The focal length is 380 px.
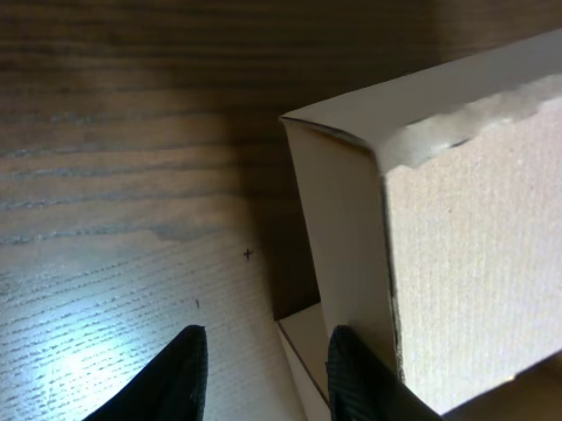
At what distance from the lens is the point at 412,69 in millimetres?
266

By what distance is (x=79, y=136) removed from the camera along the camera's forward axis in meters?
0.156

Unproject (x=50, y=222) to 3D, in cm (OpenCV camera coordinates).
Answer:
(-9.7, 0.5, 15.6)

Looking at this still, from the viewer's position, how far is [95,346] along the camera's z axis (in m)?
0.175

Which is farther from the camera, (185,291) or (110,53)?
(185,291)

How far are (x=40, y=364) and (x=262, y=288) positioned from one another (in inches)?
4.59

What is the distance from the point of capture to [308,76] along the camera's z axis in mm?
217

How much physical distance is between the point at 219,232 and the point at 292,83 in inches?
3.60

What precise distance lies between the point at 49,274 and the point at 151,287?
0.046 meters

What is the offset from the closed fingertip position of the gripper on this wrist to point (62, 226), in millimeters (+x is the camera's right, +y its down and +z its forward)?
(-88, -27, 63)

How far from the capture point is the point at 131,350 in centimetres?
18.6

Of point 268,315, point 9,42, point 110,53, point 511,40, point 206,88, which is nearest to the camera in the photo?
point 9,42

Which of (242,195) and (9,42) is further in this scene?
(242,195)

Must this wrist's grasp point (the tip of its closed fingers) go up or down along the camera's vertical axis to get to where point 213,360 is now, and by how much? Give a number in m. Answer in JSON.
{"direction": "down", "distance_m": 0.052}

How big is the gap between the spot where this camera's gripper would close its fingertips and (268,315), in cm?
14.0

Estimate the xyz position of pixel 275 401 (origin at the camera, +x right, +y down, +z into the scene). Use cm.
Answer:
(-0.4, 12.5, 24.8)

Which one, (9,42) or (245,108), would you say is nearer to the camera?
(9,42)

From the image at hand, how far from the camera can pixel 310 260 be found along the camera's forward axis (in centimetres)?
24.3

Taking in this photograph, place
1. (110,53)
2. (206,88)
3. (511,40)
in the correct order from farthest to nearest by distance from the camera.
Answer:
(511,40), (206,88), (110,53)

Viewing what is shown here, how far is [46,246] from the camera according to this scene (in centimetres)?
15.6

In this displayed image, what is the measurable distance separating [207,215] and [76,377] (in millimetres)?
98

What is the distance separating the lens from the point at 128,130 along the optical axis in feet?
0.547

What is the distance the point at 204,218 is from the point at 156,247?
0.093ft

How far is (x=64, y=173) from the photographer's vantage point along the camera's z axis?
155mm

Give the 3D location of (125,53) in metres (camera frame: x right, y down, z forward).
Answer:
(-0.067, -0.068, 0.161)

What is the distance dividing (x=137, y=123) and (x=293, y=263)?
0.400 feet

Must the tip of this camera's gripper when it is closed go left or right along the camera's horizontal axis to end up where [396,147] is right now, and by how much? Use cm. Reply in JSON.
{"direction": "right", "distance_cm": 2.8}
